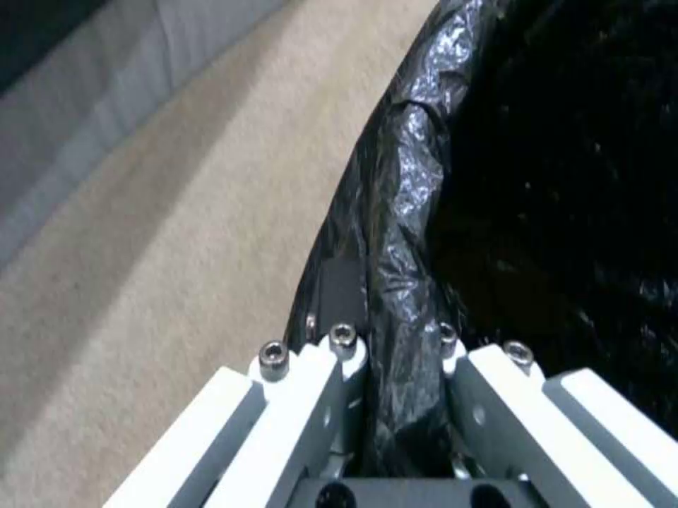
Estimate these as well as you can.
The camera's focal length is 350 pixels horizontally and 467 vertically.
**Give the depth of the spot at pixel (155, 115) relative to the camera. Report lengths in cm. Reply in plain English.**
Relative to the camera, the spot at pixel (155, 115) sits at a depth of 56.7 centimeters.

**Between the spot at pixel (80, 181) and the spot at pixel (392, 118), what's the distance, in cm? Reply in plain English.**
The segment joining the spot at pixel (80, 181) and the spot at pixel (392, 118) has a length of 54.6 centimeters.

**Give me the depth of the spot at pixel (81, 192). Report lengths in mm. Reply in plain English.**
Seen from the camera, the spot at pixel (81, 192) lies at a depth of 491 millimeters.

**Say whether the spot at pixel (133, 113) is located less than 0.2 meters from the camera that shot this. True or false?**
false

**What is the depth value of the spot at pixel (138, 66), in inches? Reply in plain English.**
The spot at pixel (138, 66) appears at a camera distance of 19.8 inches.

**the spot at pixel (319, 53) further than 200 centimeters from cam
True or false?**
false

